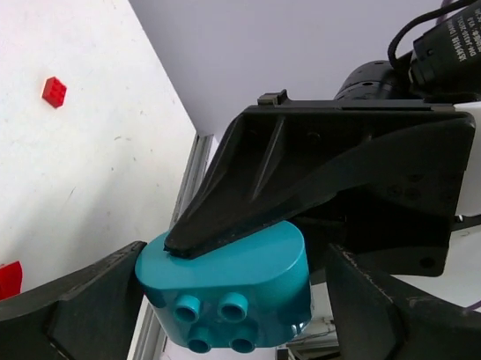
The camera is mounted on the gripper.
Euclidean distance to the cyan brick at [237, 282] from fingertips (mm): 41
